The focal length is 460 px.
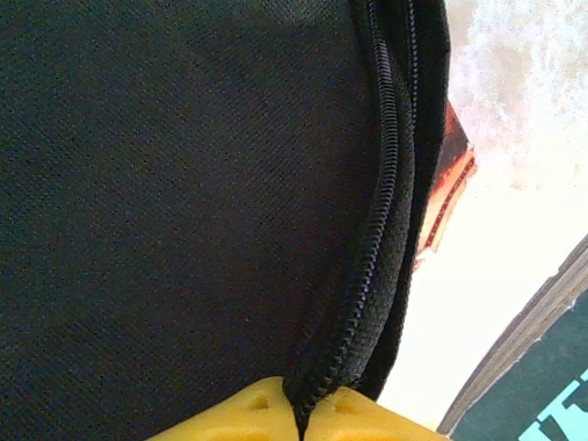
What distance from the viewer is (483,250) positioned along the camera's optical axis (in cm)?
35.6

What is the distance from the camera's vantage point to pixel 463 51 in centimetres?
32.3

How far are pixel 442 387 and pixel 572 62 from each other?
308 mm

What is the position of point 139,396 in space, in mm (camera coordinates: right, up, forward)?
(-39, -44, 113)

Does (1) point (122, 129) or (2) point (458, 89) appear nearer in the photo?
(1) point (122, 129)

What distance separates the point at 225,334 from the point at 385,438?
0.06 metres

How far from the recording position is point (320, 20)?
5.40 inches

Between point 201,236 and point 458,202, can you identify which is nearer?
point 201,236

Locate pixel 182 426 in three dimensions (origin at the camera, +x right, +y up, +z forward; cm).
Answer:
(-1.8, -3.3, 7.1)

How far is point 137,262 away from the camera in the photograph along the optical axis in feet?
0.38

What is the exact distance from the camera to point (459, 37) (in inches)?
12.56

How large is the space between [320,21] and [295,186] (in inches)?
1.96

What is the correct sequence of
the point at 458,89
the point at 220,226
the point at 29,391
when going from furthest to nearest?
1. the point at 458,89
2. the point at 220,226
3. the point at 29,391

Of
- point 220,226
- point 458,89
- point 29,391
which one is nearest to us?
point 29,391

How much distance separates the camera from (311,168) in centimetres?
13.4

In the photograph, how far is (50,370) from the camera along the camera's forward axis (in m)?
0.10

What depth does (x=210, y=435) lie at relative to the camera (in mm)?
70

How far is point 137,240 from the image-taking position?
11.5 cm

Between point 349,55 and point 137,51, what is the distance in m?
0.06

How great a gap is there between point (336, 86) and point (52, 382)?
10.9 cm

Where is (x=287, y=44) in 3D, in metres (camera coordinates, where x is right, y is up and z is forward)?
(-0.002, 0.051, 0.134)
